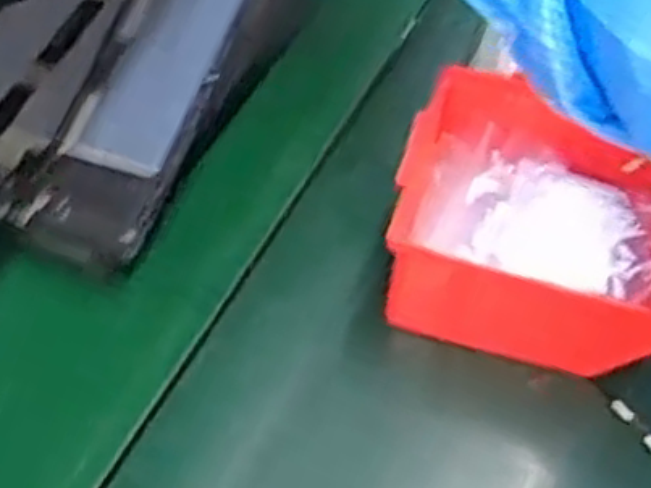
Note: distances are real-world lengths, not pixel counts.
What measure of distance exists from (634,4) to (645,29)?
0.012 m

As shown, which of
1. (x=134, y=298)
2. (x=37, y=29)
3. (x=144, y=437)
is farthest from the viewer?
(x=37, y=29)

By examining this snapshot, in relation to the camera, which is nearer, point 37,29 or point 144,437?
point 144,437

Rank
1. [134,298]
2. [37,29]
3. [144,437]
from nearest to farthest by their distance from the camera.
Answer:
[144,437] < [134,298] < [37,29]

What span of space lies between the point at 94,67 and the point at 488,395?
270 millimetres

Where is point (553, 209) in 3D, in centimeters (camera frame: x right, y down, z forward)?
(10.8, -1.7, 50.7)

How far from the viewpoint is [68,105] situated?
1.817 ft

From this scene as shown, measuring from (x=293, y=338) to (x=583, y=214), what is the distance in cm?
15.1

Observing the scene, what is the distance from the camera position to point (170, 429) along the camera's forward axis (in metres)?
0.456

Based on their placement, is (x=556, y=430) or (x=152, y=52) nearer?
(x=556, y=430)

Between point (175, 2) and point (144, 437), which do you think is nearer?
point (144, 437)

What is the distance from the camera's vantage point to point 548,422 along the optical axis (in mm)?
475

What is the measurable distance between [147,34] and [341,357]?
20.8 cm

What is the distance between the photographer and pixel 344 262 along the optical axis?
53.6cm

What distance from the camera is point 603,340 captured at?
465mm

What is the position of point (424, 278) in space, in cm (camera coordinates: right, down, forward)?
(4.3, 1.5, 46.5)

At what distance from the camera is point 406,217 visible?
468mm

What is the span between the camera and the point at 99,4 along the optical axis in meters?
0.568

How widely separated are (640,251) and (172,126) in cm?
23.7

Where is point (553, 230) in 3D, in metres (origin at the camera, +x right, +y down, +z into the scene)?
(0.106, -0.007, 0.501)

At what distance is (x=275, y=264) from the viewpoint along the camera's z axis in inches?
20.63

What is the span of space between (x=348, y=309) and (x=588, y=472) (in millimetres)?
133

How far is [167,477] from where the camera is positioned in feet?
1.445
